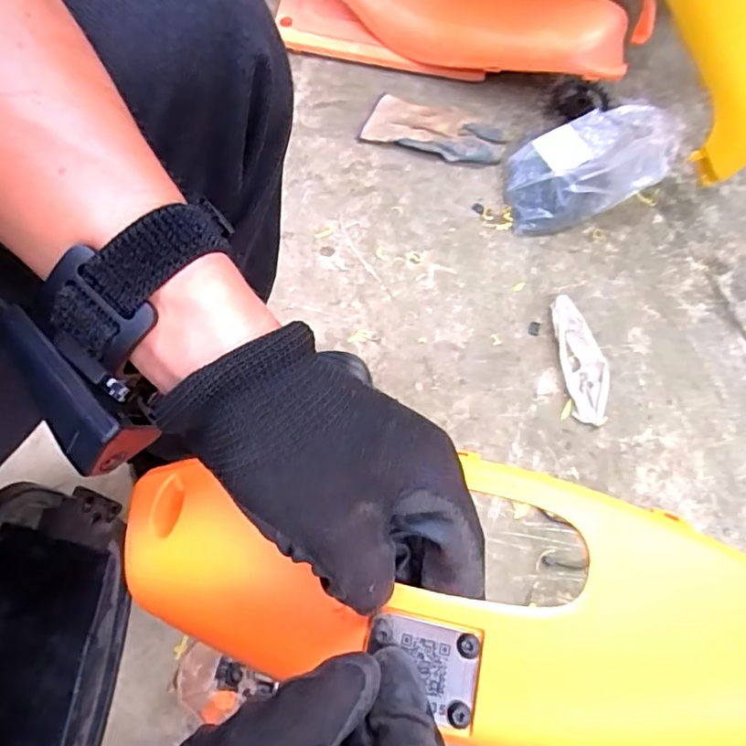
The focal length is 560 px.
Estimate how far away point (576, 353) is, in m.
0.674
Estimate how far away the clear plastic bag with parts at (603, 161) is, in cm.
73.6
